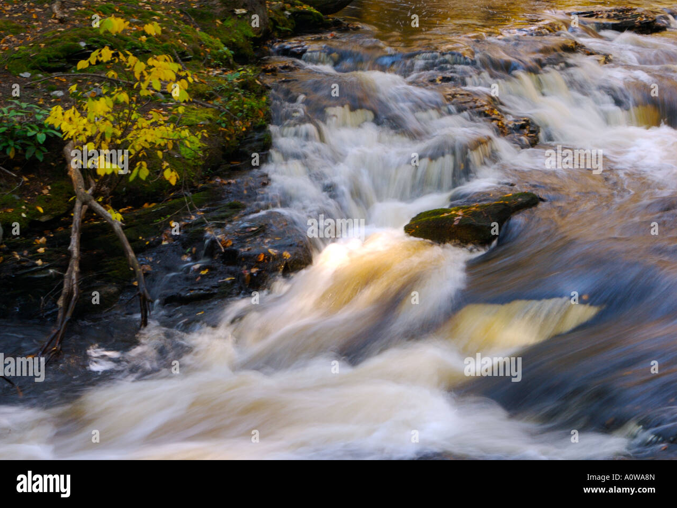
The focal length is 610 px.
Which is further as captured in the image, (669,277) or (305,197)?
(305,197)

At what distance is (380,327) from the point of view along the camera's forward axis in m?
6.29

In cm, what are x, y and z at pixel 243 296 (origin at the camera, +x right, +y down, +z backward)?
(-106, 48, -683)

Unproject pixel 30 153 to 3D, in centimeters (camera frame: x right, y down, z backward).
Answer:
(-363, -119, -718)

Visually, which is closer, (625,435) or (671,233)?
(625,435)

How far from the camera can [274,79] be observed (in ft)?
36.4

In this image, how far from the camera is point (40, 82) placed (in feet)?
27.6

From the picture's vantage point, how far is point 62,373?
5.67 m

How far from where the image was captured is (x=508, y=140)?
389 inches

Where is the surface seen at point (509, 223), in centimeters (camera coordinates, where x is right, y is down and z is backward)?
(211, -37, -754)

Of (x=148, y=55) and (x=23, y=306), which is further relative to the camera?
(x=148, y=55)

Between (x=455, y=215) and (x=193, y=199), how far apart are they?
3347mm

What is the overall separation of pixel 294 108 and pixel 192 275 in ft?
13.4

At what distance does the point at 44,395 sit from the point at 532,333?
4.44 meters

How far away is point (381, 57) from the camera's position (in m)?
12.2

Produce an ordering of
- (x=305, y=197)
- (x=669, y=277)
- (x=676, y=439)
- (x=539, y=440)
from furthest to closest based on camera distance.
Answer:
(x=305, y=197) > (x=669, y=277) > (x=539, y=440) > (x=676, y=439)

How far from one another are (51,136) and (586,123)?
8750 mm

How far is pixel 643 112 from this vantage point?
11118mm

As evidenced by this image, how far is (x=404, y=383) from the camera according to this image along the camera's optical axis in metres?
5.42

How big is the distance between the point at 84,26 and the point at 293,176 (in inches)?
179

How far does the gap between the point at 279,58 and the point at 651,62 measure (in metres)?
7.89

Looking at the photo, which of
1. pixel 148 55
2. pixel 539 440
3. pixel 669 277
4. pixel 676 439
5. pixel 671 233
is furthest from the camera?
pixel 148 55

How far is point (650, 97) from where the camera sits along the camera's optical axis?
37.4 ft
